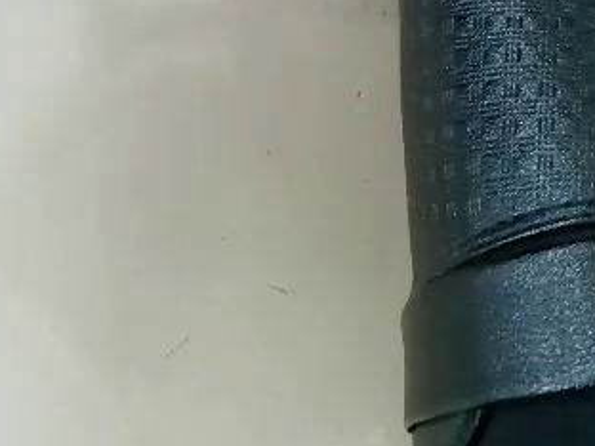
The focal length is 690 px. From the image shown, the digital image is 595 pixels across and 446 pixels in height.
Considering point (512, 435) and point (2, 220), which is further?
point (2, 220)

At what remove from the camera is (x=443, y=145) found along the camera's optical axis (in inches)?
4.69

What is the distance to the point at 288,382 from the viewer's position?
0.194 m

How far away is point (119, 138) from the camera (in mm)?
171

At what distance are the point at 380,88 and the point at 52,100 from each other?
83 mm

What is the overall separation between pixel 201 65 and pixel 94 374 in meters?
0.096

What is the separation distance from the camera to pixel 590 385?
0.093 m

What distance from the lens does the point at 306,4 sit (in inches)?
6.18

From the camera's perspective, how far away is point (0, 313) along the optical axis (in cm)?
19.2

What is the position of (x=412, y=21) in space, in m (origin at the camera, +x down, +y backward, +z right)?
(-0.039, -0.127, 0.021)

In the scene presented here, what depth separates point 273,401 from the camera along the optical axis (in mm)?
196

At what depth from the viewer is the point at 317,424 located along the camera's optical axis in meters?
0.198

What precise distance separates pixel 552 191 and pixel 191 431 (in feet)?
0.457

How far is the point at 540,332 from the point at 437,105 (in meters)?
0.046

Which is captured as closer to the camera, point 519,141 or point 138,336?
point 519,141

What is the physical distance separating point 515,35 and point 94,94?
104 mm

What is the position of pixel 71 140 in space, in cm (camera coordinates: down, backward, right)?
(-2.2, -17.2, -5.9)

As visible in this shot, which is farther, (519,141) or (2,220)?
(2,220)

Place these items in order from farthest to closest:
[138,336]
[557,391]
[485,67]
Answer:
[138,336]
[485,67]
[557,391]

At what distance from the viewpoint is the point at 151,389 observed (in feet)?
0.649

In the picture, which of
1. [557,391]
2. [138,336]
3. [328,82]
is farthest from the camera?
[138,336]

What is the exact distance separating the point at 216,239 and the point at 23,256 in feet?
0.186

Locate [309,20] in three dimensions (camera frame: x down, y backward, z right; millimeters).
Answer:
(-48, -158, 2)
